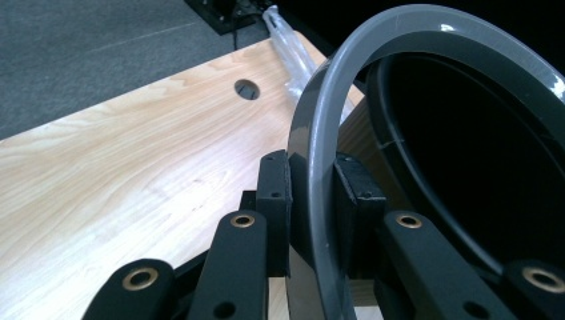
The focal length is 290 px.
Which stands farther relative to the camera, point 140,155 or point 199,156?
point 199,156

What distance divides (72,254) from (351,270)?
1.134 feet

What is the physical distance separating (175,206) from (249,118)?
19.9 centimetres

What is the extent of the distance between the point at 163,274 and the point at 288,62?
1.743 feet

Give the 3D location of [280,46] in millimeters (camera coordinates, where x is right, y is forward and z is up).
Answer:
(-4, 542, 214)

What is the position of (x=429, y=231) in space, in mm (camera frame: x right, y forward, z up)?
(34, 66, -16)

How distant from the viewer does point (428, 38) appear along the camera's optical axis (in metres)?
0.148

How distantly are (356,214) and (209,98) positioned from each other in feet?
1.493

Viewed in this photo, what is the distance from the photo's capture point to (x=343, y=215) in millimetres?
79

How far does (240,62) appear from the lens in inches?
22.03

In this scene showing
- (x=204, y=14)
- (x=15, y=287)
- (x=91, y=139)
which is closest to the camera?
(x=15, y=287)

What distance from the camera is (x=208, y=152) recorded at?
1.431ft

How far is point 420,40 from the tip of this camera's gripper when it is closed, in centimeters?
9.8

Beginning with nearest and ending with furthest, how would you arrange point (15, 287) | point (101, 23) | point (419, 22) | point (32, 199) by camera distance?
point (419, 22)
point (15, 287)
point (32, 199)
point (101, 23)

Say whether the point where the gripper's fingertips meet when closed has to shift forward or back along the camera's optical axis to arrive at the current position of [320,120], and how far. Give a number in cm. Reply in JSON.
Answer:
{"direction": "back", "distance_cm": 2.3}

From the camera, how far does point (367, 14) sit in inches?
51.72

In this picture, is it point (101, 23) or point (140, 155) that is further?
point (101, 23)

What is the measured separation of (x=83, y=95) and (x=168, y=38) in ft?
1.669

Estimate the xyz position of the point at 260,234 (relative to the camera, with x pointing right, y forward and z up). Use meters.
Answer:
(-0.005, 0.066, -0.017)

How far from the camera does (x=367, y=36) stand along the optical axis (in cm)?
11.5

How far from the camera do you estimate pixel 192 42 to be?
4.727 ft

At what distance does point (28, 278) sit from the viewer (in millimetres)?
287

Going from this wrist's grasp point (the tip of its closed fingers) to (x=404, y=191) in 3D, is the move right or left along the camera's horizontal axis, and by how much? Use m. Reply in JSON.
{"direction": "right", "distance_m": 0.066}

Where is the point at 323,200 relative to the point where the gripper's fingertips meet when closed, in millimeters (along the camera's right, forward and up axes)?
(2, -30, -4)

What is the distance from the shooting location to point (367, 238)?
74mm

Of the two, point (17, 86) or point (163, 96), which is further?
point (17, 86)

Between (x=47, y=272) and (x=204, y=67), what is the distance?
1.225 feet
